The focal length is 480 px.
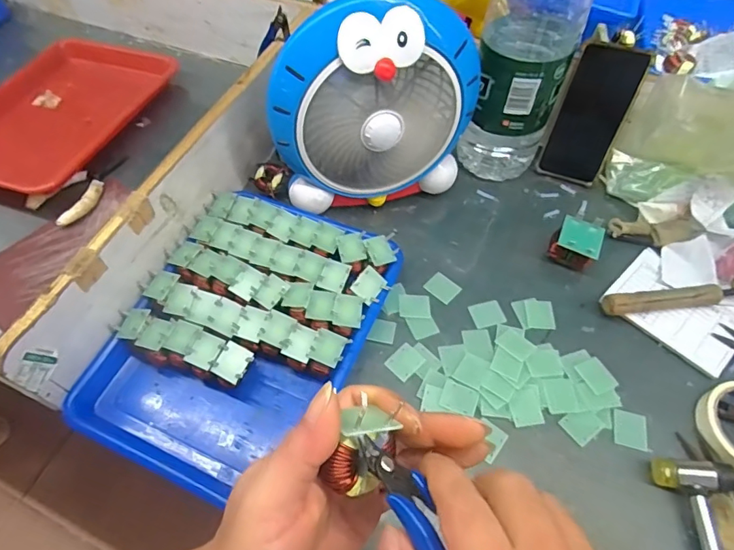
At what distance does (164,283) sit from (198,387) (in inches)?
4.64

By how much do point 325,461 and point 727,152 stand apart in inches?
23.63

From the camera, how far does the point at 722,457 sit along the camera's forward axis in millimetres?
466

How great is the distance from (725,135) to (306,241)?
1.616ft

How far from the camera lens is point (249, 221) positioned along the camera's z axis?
1.885 feet

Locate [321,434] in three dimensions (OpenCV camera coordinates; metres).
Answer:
(-0.023, 0.077, 0.235)

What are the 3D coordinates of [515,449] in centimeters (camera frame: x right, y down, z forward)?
(14.4, 17.1, 48.5)

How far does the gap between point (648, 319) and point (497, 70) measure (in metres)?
0.321

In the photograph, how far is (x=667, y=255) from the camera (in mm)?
599

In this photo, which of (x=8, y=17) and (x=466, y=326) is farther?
(x=8, y=17)

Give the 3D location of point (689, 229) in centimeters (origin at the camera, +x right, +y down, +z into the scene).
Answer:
(38.1, -5.4, 60.3)

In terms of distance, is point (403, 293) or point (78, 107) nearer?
point (403, 293)

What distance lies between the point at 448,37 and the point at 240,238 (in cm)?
30.8

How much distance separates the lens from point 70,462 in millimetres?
1141

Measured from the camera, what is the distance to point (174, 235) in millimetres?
550

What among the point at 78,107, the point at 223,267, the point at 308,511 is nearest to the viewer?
the point at 308,511

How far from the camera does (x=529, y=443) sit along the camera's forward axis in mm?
485

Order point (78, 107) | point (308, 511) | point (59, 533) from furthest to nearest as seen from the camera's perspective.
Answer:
point (59, 533)
point (78, 107)
point (308, 511)

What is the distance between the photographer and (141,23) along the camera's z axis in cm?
86.1

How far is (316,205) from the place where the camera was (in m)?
0.603

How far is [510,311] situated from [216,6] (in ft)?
2.154

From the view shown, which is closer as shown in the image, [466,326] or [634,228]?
[466,326]

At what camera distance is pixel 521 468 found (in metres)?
0.478
